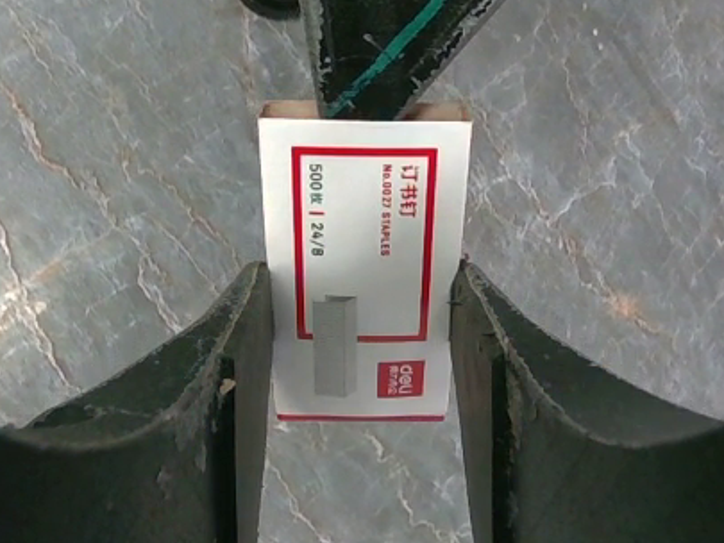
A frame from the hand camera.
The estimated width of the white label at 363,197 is 3.6 cm.
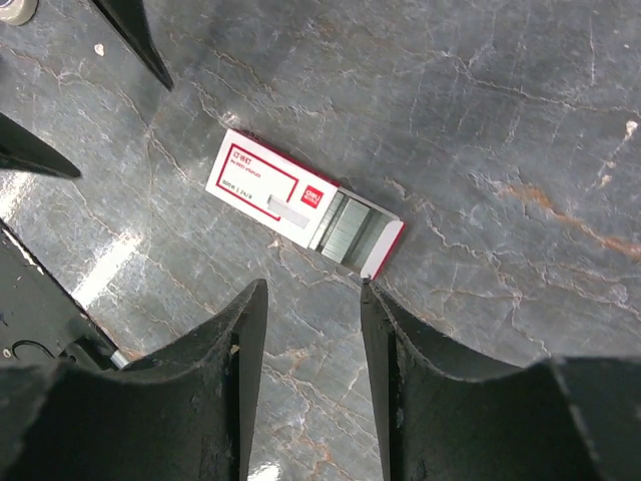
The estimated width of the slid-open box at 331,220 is 3.9 cm.
